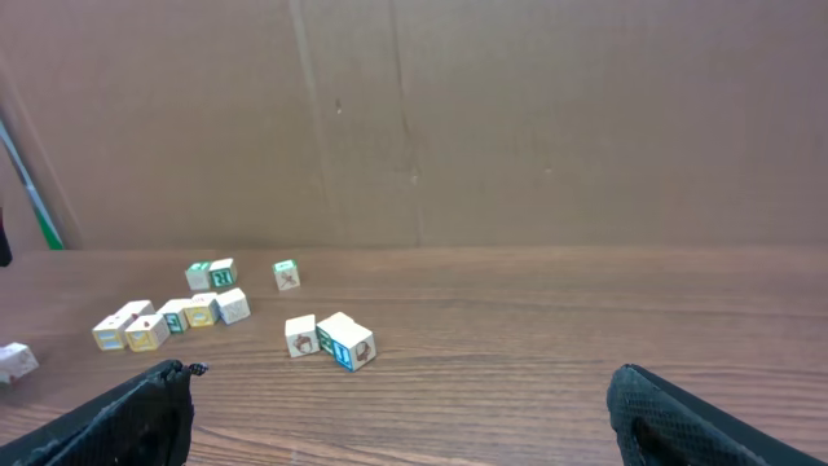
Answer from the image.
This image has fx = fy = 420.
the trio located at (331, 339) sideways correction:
left: 8.0 cm
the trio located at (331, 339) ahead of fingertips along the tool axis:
26.4 cm
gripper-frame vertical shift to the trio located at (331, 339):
down: 20.1 cm
